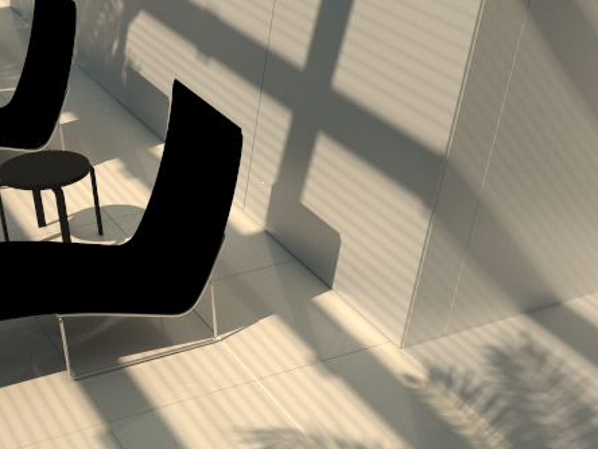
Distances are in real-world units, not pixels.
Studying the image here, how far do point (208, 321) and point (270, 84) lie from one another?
1.72 meters

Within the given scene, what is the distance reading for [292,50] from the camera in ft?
24.0

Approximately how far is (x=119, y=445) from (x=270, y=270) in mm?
1926

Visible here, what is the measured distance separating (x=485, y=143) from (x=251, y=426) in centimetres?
183

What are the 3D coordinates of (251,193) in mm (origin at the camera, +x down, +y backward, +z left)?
(-188, -7847, 310)

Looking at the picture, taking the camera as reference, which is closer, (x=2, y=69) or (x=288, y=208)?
(x=288, y=208)

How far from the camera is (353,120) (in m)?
6.72

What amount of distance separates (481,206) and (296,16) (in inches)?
72.0

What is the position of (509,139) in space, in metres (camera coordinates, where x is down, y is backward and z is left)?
(-0.41, -6.10, -1.06)

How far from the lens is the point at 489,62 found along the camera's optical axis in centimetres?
587

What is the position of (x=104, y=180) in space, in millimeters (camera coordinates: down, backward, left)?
(-296, -8511, 1369)

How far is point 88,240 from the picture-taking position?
7.62 meters

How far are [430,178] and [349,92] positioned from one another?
928 millimetres

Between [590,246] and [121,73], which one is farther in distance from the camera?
[121,73]

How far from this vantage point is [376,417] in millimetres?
5712

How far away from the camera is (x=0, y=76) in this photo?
10.7 meters

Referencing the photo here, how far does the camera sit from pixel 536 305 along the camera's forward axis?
6633mm

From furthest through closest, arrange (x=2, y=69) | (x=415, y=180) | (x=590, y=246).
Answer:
(x=2, y=69) → (x=590, y=246) → (x=415, y=180)

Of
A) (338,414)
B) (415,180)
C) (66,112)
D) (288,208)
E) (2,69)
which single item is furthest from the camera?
(2,69)

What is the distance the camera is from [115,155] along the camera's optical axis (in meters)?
8.92

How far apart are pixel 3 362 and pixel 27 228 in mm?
1689

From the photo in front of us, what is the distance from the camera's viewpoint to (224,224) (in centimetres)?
617

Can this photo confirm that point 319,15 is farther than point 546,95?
Yes
